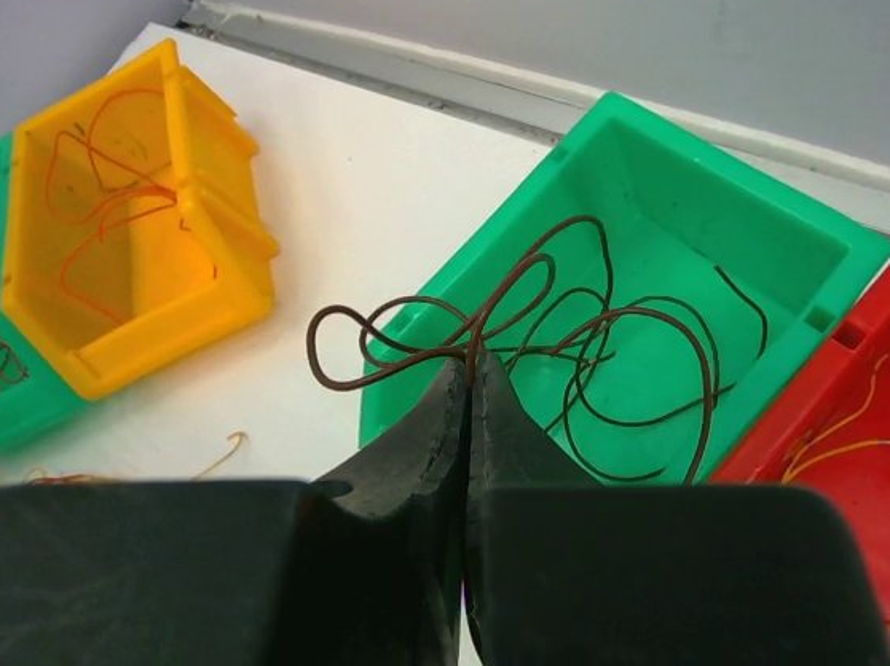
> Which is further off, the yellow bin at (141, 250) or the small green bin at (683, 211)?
yellow bin
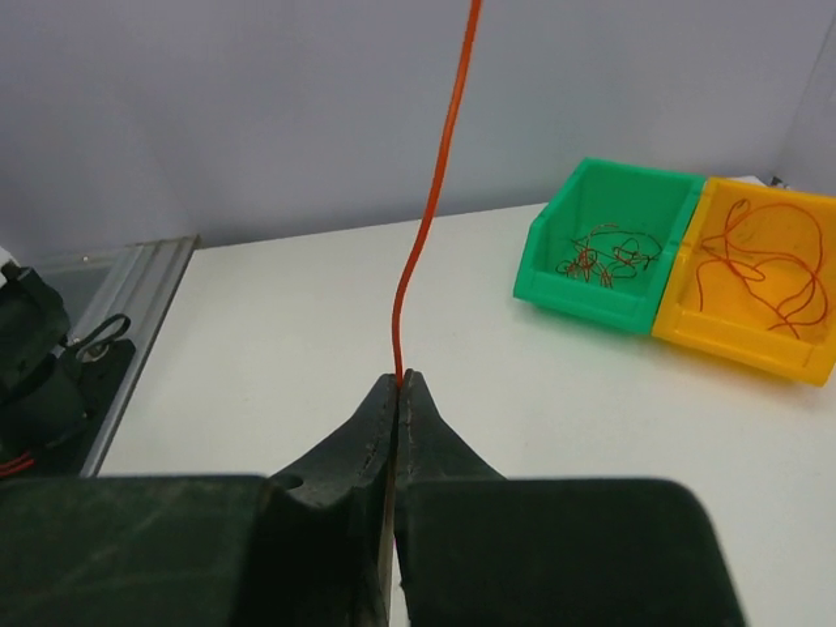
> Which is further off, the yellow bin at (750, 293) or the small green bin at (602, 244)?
small green bin
